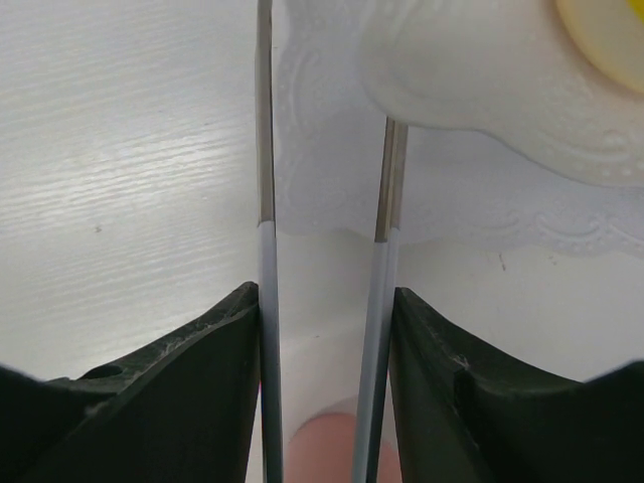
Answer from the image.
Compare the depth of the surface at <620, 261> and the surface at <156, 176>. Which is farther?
surface at <620, 261>
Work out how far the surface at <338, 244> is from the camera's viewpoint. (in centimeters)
24.4
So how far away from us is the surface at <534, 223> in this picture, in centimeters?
24.8
